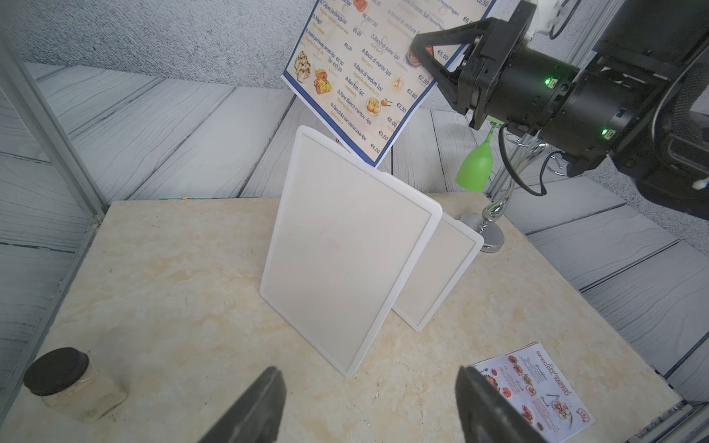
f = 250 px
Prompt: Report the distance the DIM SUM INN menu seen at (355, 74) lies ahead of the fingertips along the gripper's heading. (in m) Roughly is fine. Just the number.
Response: 0.27

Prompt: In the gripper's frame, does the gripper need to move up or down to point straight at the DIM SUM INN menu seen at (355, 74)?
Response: up

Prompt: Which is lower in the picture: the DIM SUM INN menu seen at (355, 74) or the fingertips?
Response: the fingertips

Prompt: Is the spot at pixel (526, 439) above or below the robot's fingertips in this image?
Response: below

